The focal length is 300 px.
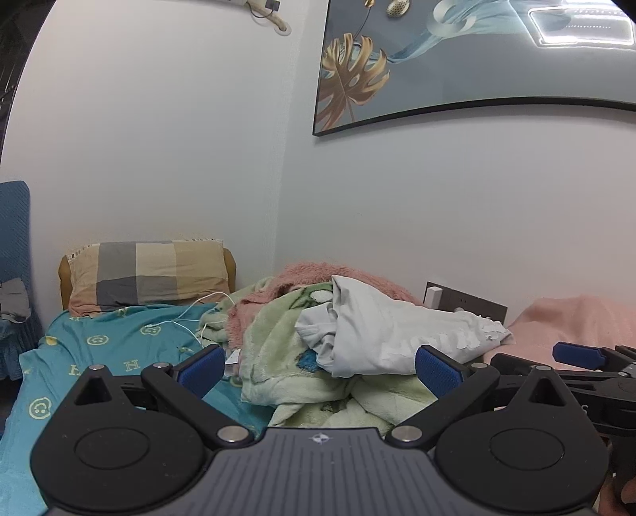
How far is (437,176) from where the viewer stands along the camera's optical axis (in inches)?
30.21

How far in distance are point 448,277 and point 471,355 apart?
0.43 metres

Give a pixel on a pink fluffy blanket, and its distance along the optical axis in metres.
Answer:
(318, 273), 0.696 metres

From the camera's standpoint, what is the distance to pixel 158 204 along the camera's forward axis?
1.21m

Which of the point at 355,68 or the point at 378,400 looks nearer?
the point at 378,400

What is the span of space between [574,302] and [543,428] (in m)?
0.48

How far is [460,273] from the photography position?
0.73 meters

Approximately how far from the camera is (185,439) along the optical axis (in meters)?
0.05

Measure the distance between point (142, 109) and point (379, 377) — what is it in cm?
146.9

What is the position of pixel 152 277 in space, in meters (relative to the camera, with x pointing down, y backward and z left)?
(-0.005, -1.021, 0.651)

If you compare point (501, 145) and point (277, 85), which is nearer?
point (501, 145)

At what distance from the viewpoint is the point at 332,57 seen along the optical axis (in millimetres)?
1100

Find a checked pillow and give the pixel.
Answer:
(147,273)

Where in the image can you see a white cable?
(180, 316)

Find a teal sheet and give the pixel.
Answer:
(111, 349)

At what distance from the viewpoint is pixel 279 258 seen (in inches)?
62.34

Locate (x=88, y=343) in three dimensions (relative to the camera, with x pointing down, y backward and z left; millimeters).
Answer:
(188, -644, 669)

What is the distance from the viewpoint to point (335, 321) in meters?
0.48

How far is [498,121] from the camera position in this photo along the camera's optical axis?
0.58 meters

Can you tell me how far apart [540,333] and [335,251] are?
0.89 meters

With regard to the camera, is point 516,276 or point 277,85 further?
point 277,85
